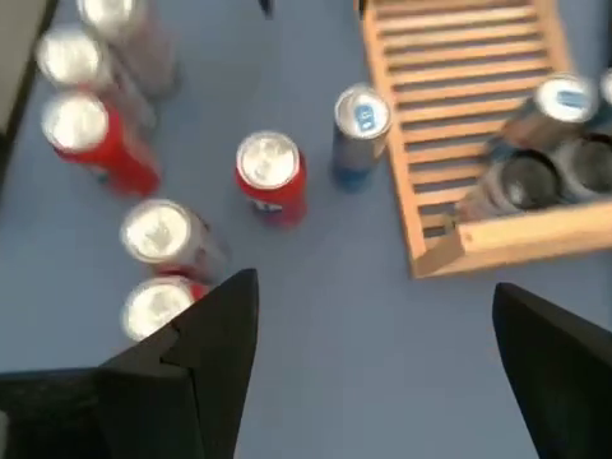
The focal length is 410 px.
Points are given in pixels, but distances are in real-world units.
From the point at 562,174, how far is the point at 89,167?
40.7 centimetres

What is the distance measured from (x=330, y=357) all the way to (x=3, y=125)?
460 millimetres

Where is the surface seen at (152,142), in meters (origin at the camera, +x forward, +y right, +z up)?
(0.505, -0.177, 0.102)

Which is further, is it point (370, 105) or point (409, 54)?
point (409, 54)

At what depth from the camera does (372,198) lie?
0.480 m

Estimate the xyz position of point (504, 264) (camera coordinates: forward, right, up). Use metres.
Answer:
(0.452, 0.224, -0.040)

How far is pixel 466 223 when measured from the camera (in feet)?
1.305

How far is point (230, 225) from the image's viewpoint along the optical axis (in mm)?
477

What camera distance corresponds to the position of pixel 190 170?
49.5cm

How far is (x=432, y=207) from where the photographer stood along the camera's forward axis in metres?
0.475

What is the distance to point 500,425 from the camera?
412 millimetres

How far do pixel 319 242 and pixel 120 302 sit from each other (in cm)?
21.8

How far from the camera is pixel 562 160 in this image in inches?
12.58

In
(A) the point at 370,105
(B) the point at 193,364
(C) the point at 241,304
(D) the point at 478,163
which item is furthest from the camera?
(D) the point at 478,163

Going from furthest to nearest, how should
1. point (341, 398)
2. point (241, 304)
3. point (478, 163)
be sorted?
point (478, 163), point (341, 398), point (241, 304)

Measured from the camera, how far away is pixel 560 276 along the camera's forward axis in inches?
17.66

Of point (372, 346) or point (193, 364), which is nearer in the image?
point (193, 364)

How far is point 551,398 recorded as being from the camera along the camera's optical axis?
0.273 ft

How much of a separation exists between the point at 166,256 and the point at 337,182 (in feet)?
0.710

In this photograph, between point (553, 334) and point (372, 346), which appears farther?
point (372, 346)

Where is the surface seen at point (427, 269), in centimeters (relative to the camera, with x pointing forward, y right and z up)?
(41.6, 12.4, -4.1)

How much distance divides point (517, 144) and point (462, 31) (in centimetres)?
21.9

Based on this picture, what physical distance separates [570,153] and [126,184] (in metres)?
0.411
